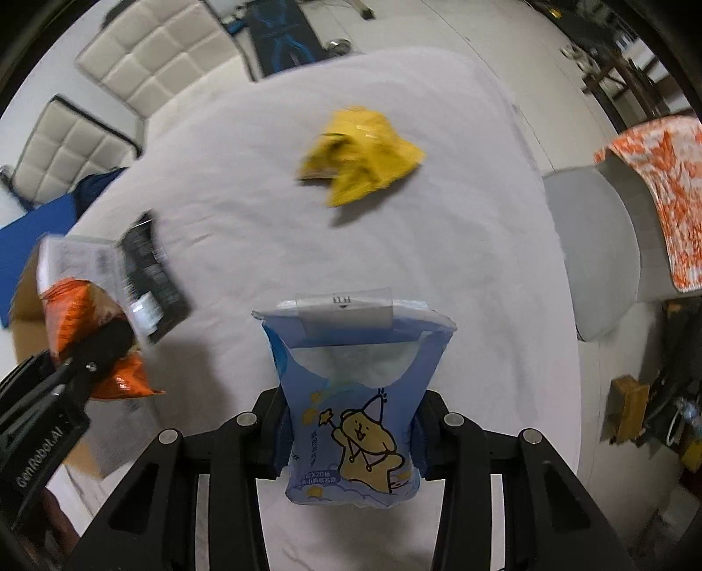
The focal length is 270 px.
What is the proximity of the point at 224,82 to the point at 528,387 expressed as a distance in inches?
36.61

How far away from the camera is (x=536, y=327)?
182 millimetres

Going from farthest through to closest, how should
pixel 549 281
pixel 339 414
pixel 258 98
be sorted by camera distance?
pixel 258 98 > pixel 549 281 > pixel 339 414

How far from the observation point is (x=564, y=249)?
42.9 cm

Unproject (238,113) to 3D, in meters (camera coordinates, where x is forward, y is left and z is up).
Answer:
(0.203, 0.106, 0.179)

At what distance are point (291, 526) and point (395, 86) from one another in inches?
18.18

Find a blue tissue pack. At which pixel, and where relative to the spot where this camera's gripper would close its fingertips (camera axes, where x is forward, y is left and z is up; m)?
(351, 395), offset (-0.041, 0.000, 0.003)

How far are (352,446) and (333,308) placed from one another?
0.166ft

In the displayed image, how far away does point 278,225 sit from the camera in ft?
0.68

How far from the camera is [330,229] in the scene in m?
0.20

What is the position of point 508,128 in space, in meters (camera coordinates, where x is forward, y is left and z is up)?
(0.182, -0.150, 0.159)

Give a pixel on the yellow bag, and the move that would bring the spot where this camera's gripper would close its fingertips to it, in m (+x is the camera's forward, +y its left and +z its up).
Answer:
(364, 156), offset (0.025, -0.010, 0.126)

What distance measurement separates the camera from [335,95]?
19.3 cm

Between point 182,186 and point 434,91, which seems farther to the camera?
point 182,186

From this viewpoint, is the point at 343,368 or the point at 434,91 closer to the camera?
the point at 343,368

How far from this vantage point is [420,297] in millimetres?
195

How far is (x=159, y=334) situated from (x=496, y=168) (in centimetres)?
35.3

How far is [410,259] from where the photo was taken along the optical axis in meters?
0.20

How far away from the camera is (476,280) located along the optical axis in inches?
7.44
